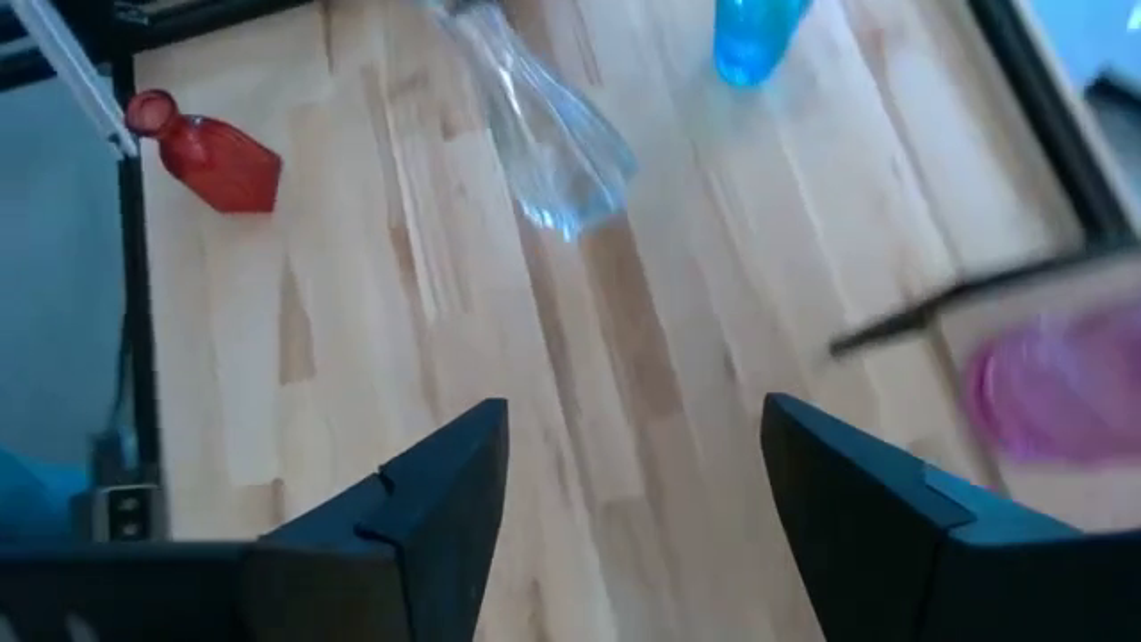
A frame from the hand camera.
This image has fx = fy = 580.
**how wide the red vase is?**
Something like 5.5 centimetres.

